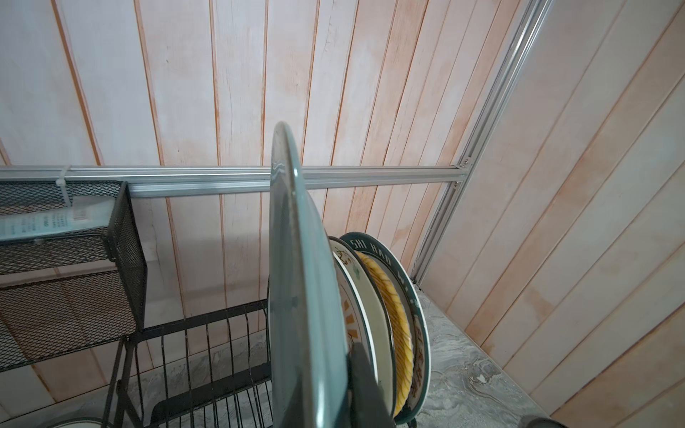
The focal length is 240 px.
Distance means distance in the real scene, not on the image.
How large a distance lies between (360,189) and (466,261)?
1.383 ft

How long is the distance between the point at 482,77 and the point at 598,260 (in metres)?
0.449

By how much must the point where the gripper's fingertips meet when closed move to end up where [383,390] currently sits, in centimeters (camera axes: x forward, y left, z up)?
(9.8, -3.9, -7.6)

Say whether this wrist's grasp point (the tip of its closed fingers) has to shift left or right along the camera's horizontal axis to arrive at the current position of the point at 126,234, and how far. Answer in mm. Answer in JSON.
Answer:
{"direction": "left", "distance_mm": 234}

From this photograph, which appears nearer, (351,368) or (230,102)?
(351,368)

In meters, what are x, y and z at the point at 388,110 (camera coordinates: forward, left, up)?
(0.495, -0.109, 0.213)

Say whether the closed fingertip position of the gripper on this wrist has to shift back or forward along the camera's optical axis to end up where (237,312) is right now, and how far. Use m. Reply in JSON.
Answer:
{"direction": "forward", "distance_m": 0.235}

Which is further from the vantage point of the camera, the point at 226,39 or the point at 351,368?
the point at 226,39

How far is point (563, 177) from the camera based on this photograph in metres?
0.530

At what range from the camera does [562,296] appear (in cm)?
55.4

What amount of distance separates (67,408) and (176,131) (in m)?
0.472

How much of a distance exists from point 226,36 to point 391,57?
11.24 inches

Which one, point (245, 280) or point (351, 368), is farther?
point (245, 280)

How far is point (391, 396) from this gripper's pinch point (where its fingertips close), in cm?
13.4

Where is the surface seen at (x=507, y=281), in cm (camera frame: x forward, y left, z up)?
(64.5, -46.4, -15.4)

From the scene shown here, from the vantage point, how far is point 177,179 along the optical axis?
325 millimetres

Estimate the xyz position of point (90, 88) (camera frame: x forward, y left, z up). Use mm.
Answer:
(274, 281, 141)

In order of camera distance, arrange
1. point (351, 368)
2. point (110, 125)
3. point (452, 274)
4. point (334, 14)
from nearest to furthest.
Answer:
point (351, 368)
point (110, 125)
point (334, 14)
point (452, 274)

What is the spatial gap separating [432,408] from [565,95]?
0.685 m

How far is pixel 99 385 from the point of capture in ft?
1.453

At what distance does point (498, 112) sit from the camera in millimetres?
607

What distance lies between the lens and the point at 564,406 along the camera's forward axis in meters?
0.570

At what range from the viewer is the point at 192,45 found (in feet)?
0.990

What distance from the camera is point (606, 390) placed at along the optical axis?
1.671 feet

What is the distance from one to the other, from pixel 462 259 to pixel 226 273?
664 millimetres

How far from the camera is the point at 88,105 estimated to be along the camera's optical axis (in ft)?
0.918

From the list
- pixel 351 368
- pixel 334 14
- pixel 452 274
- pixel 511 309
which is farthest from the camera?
pixel 452 274
